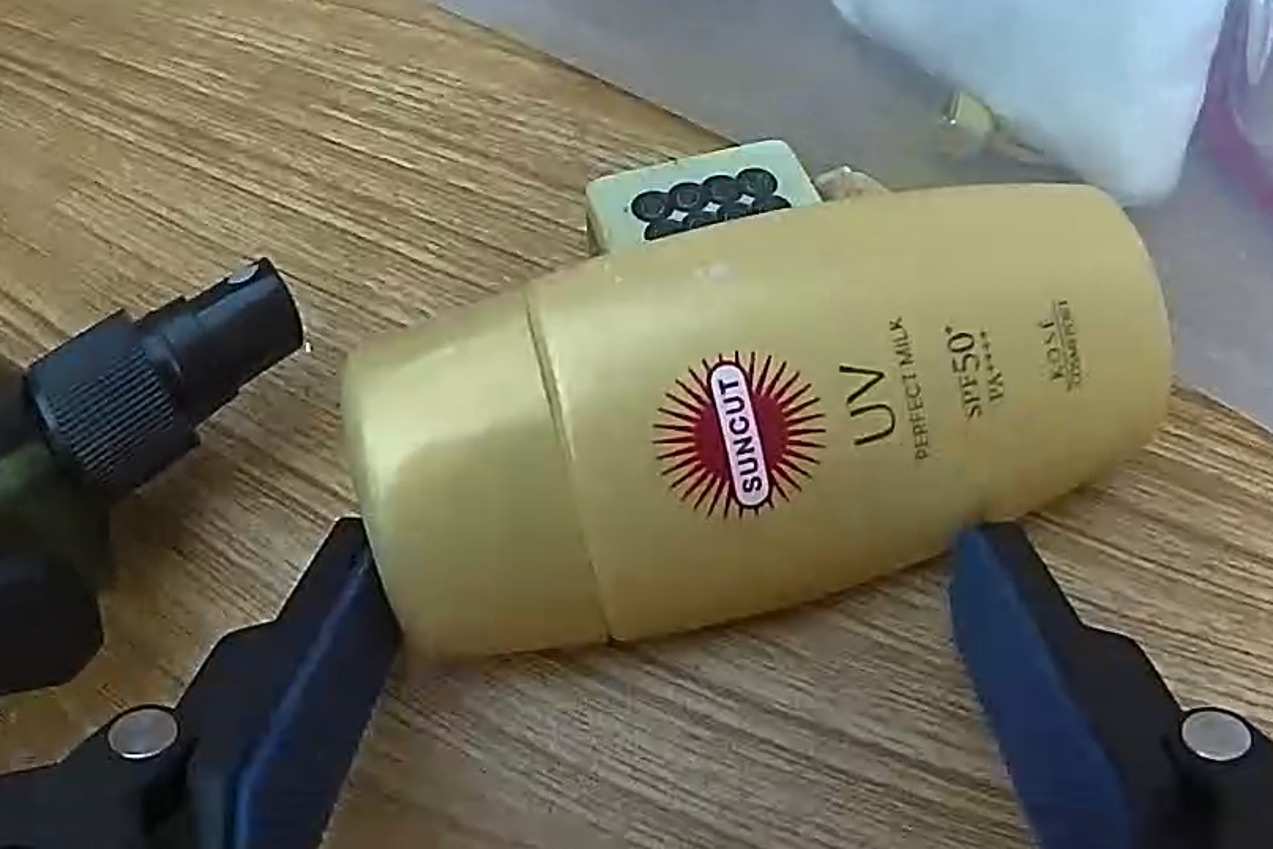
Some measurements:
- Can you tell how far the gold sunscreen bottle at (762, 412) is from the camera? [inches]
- 4.1 inches
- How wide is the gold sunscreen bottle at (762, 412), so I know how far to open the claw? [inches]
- 1.8 inches
